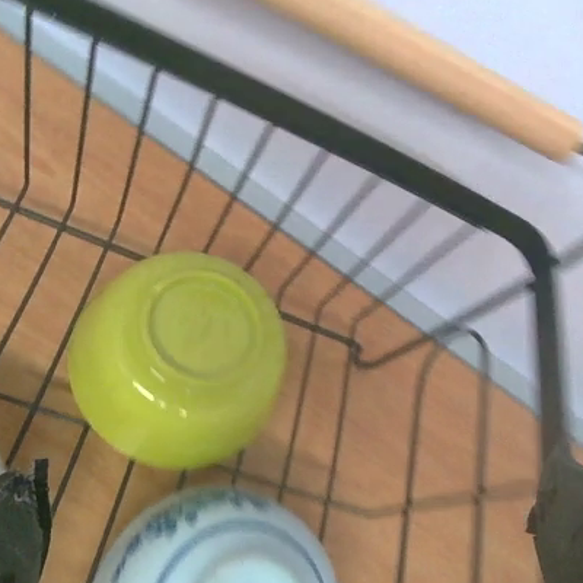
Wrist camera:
Suppose the glossy yellow-green bowl at <178, 351> moved straight down the image without any sideways drift. Would it end up in the left half of the frame?
A: no
B: yes
Answer: B
Hit the glossy yellow-green bowl at <178, 351> from its right side, as seen in the image: would it move toward the picture's middle?
A: no
B: yes
Answer: A
